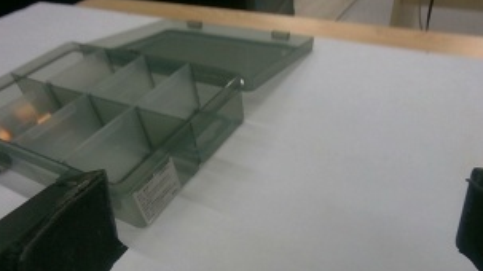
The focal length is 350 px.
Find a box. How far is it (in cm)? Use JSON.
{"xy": [107, 109], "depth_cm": 25.4}
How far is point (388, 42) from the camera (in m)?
0.391
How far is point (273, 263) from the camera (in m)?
0.188
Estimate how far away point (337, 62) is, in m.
0.334
